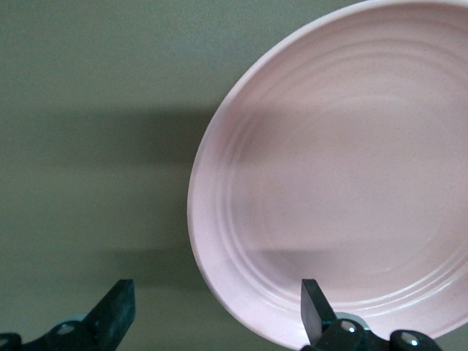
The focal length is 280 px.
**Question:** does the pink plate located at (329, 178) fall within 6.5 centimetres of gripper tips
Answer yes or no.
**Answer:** No.

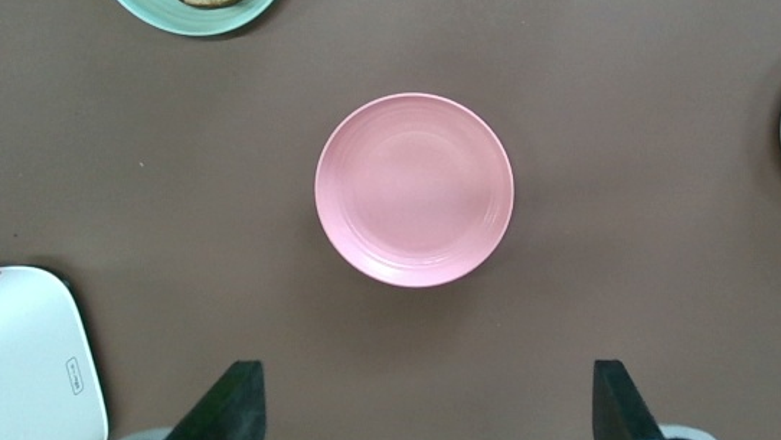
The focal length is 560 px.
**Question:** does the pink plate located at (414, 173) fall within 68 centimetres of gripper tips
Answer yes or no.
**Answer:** Yes.

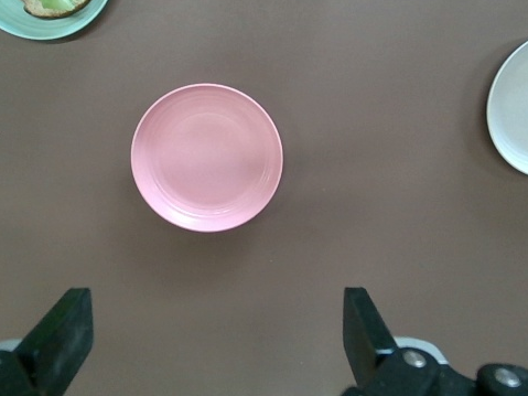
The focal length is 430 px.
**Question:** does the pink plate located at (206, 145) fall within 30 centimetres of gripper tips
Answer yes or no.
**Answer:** No.

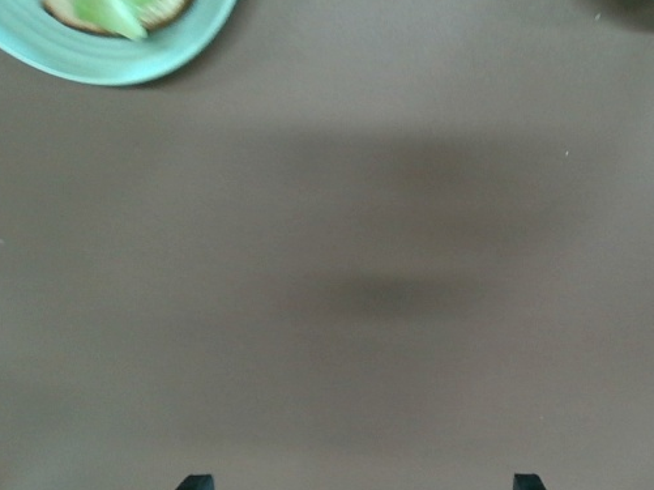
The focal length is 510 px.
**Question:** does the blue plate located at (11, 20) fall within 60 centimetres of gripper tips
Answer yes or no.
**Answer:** Yes.

